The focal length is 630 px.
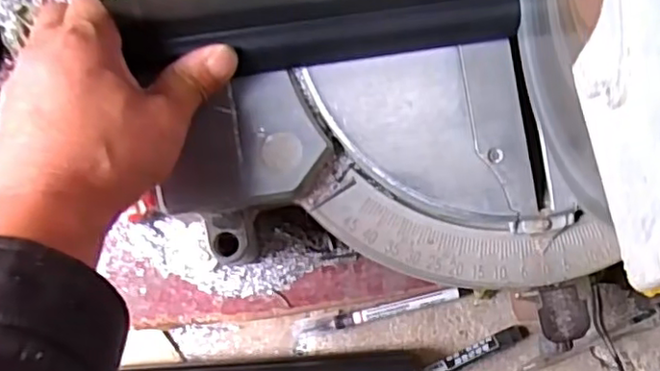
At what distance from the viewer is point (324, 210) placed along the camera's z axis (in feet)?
1.36

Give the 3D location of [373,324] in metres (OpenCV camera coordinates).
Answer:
(0.035, 0.110, 0.489)

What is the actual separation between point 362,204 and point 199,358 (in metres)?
0.19

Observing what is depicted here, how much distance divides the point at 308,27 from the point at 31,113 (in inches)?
6.34

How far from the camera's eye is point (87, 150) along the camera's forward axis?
1.045 ft

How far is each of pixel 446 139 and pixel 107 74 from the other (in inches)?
7.81

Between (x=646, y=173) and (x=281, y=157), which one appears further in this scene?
(x=281, y=157)

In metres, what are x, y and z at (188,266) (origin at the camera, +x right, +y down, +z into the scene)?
(-0.101, 0.060, 0.464)

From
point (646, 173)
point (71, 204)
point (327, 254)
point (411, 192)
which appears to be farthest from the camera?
point (327, 254)

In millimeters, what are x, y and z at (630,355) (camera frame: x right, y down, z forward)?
(252, 142, 492)

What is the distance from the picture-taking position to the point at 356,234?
1.357ft

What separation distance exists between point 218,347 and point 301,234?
0.12 m

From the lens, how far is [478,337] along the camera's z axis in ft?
1.60

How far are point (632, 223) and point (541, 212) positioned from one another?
141 millimetres

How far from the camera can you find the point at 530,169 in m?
0.40

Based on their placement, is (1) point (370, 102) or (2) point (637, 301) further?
(2) point (637, 301)

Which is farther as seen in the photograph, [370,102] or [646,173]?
[370,102]

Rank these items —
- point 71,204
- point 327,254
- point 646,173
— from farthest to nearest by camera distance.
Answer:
point 327,254, point 71,204, point 646,173

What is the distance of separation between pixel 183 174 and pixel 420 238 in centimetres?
15.6

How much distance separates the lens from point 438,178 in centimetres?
39.7

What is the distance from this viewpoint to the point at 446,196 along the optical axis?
0.40 metres

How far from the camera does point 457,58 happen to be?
0.40 metres

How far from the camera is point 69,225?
0.971 ft
